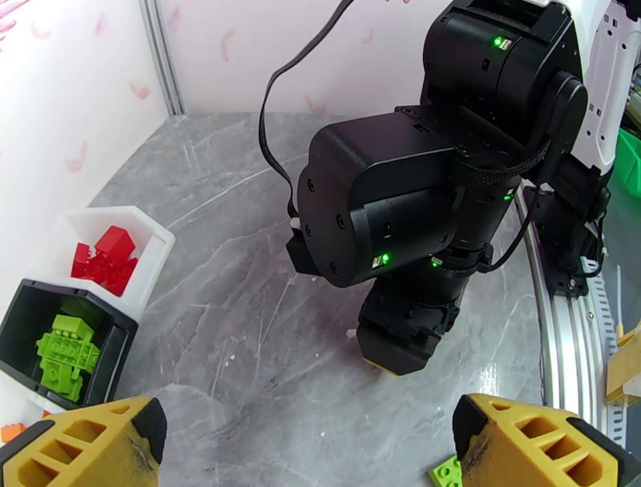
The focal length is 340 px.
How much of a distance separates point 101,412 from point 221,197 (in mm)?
423

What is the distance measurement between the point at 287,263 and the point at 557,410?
0.33 meters

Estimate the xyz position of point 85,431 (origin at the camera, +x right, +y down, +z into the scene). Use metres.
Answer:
(-0.063, 0.049, 0.065)

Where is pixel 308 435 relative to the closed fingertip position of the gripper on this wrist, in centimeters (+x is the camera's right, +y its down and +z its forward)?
(-0.5, 10.9, 17.0)

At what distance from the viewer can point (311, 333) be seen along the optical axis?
1.064ft

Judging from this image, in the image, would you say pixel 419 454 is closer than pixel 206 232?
Yes

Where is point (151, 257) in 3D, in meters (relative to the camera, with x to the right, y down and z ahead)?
(-0.184, 0.003, 0.352)

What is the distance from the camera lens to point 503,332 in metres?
0.30

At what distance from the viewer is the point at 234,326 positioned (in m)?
0.33

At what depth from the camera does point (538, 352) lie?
0.28 meters

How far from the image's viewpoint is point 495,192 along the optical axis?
5.70 inches

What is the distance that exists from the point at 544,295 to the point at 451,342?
0.14 meters

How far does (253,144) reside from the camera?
1.816ft

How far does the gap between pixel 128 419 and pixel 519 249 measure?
439 mm

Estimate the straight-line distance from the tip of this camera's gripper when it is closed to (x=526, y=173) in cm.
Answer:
13.1

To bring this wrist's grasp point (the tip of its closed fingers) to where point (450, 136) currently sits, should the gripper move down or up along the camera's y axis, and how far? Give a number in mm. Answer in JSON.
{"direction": "up", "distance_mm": 100}

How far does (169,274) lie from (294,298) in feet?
0.53

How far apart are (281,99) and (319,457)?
2.179ft

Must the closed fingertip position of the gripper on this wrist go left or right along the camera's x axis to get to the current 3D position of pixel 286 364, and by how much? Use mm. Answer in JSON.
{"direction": "left", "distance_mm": 26}

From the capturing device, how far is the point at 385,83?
586 millimetres

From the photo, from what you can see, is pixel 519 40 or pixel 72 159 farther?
pixel 72 159

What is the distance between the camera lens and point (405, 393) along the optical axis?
277mm

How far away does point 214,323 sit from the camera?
33.8cm

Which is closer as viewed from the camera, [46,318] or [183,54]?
[46,318]

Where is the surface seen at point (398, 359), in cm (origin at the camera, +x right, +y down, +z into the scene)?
(6.6, 7.9, 23.9)

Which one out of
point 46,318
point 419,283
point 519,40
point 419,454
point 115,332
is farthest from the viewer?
point 46,318

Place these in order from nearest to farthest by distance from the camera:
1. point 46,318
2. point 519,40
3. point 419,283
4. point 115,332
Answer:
point 519,40 → point 419,283 → point 115,332 → point 46,318
